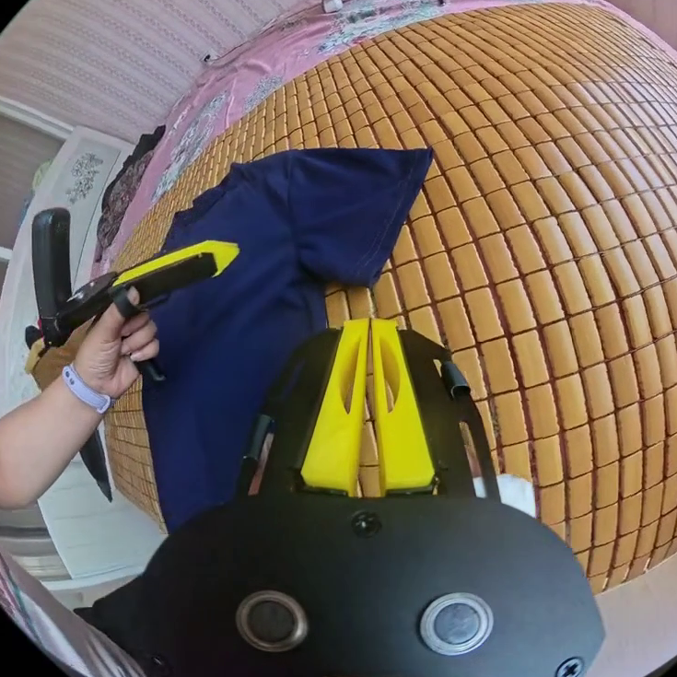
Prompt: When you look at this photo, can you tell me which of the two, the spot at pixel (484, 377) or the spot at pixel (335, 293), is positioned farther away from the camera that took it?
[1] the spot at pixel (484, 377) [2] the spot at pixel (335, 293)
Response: 2

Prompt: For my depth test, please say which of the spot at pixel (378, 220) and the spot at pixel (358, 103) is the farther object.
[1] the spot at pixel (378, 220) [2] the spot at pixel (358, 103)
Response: 2

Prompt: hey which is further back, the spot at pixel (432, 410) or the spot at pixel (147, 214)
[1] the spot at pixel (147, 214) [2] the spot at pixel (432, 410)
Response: 1

